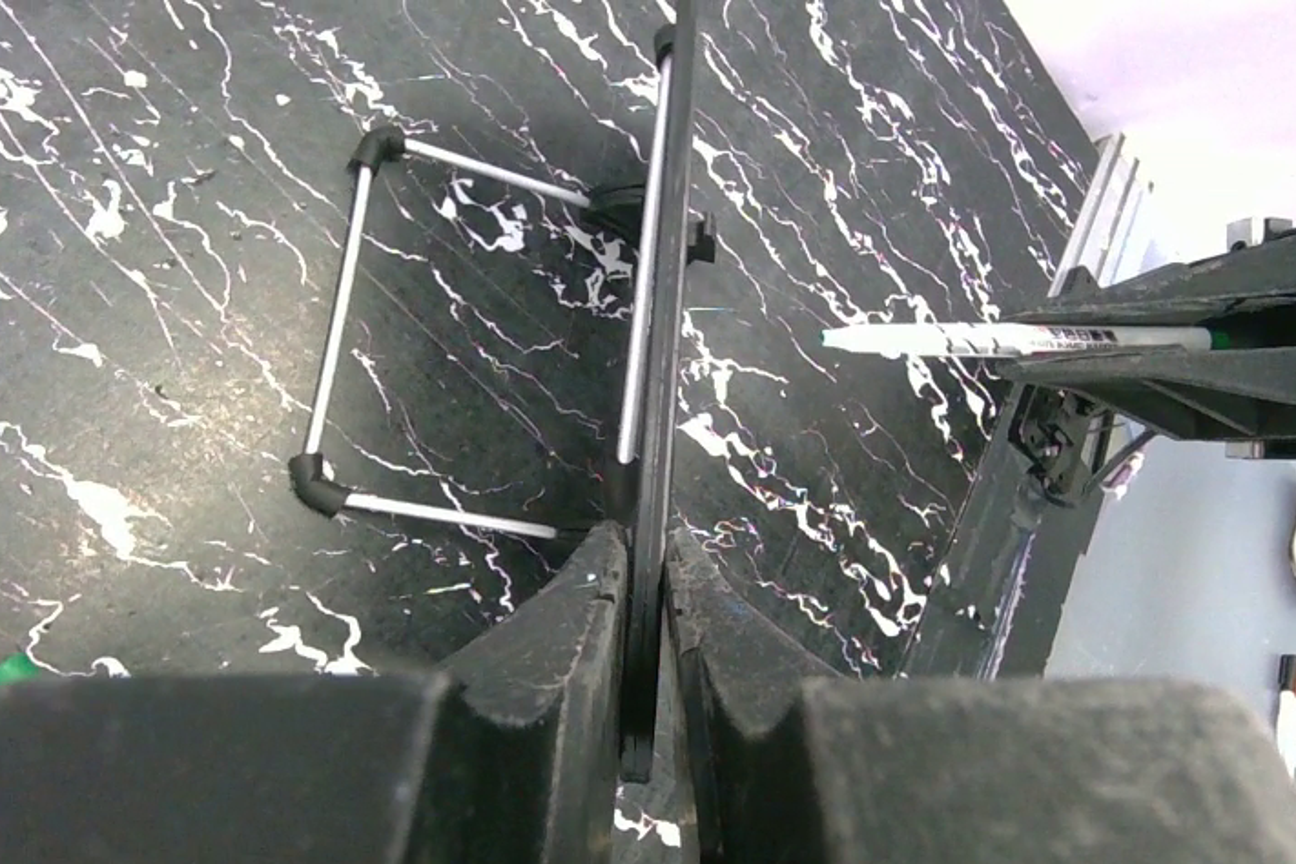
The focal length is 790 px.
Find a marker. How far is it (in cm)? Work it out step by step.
Pixel: (923, 338)
Endpoints: (824, 339), (1224, 339)
Size in pixels = 1224 - 824 = 400 px
Actual size ≈ 12.3 cm
Distance = focal length × actual size / size in pixels = 790 × 12.3 / 400 = 24.3 cm
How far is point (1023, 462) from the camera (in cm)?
55.7
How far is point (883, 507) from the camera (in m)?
0.46
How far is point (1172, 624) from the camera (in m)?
0.64
